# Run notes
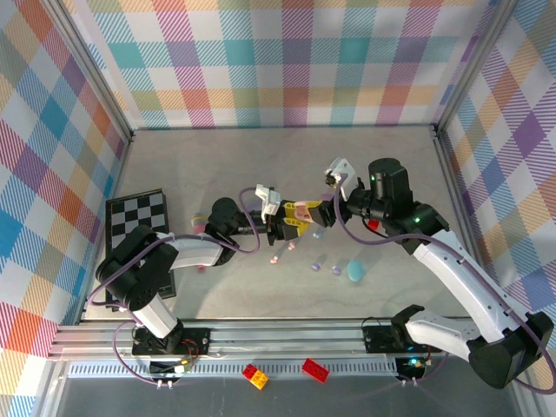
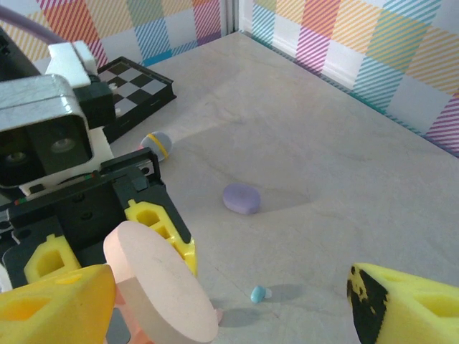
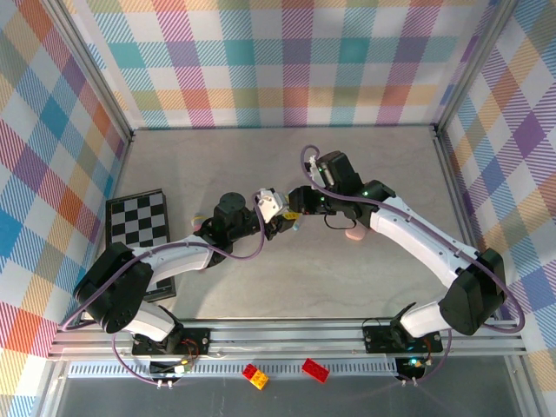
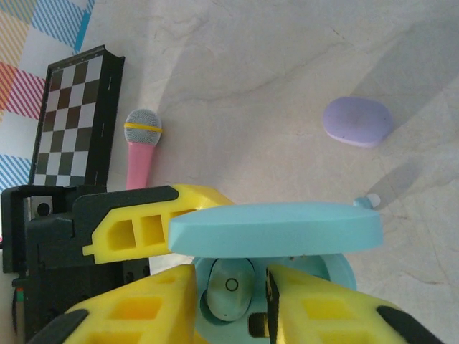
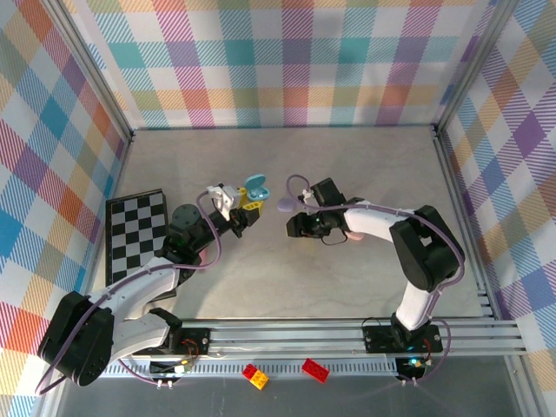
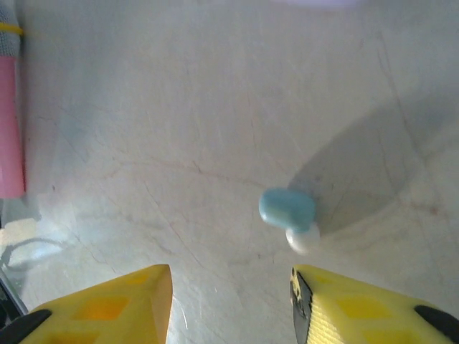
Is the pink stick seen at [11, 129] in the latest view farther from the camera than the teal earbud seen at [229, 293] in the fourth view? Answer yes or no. yes
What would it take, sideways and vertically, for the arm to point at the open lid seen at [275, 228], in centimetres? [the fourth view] right by 1.0 cm and up by 3.4 cm
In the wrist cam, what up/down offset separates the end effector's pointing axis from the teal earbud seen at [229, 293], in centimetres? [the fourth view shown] down by 0.3 cm
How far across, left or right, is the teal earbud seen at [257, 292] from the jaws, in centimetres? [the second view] right by 3.7 cm
